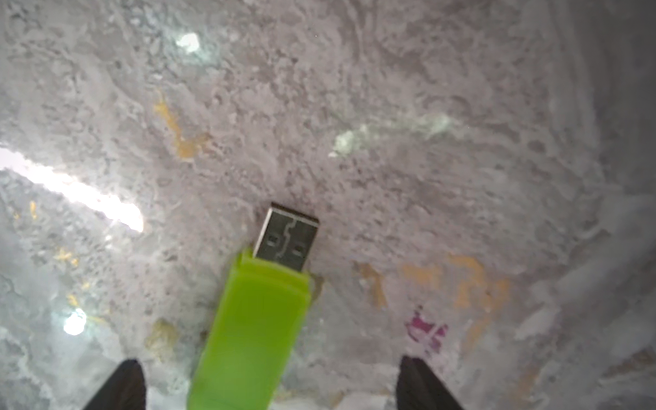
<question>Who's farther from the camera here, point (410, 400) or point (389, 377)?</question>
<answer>point (389, 377)</answer>
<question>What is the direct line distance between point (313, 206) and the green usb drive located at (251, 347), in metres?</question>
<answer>0.033</answer>
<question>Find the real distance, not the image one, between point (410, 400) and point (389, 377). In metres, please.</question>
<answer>0.025</answer>
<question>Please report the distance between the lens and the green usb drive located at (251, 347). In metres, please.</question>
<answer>0.102</answer>
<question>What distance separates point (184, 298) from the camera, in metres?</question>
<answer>0.105</answer>
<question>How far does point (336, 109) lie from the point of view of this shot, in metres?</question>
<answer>0.095</answer>
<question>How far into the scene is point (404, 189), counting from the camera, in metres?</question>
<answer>0.104</answer>
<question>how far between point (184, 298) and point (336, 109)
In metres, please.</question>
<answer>0.055</answer>
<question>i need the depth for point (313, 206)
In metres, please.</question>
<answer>0.102</answer>
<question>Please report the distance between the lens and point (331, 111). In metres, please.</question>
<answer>0.095</answer>
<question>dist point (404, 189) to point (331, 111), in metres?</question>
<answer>0.024</answer>
